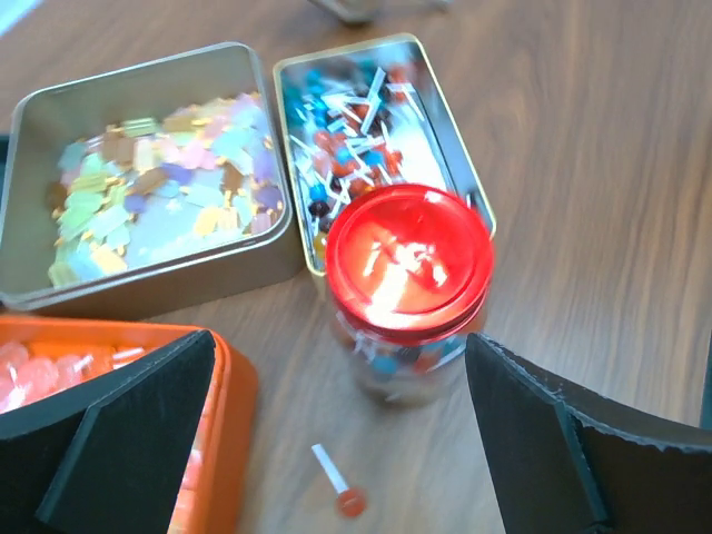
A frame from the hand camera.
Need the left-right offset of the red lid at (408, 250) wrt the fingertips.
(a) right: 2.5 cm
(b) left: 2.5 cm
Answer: (a) right: 2.5 cm
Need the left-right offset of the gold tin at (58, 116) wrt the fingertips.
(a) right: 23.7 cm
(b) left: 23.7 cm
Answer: (b) left: 23.7 cm
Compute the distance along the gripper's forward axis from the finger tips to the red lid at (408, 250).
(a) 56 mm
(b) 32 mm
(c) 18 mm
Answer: (b) 32 mm
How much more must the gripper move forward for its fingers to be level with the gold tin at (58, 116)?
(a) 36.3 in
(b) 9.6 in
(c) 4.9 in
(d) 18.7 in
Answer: (b) 9.6 in
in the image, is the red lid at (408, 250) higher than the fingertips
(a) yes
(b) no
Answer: (a) yes
